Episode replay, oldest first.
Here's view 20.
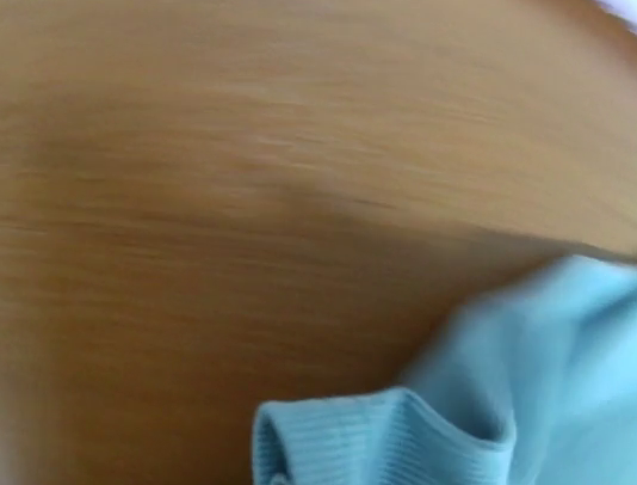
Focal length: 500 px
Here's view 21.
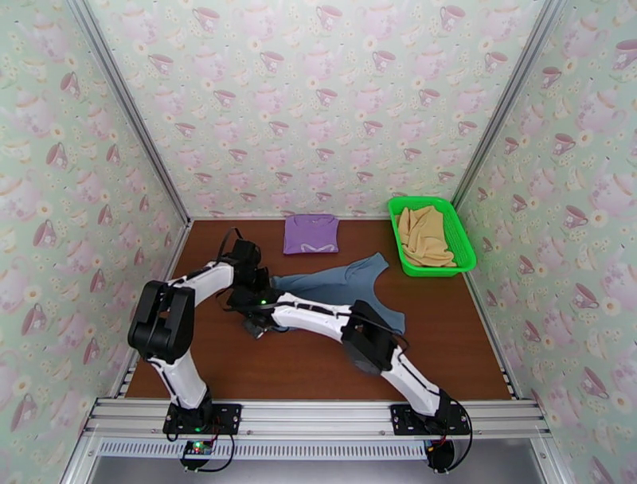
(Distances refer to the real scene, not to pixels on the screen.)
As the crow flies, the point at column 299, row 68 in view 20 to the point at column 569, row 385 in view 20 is 5.4 inches.
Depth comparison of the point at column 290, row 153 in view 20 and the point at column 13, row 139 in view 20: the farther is the point at column 290, row 153 in view 20.
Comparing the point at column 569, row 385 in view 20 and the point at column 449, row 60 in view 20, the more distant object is the point at column 569, row 385 in view 20.
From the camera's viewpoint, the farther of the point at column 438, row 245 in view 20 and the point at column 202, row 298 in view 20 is the point at column 438, row 245 in view 20.
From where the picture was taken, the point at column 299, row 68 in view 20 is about 4.4 inches away.
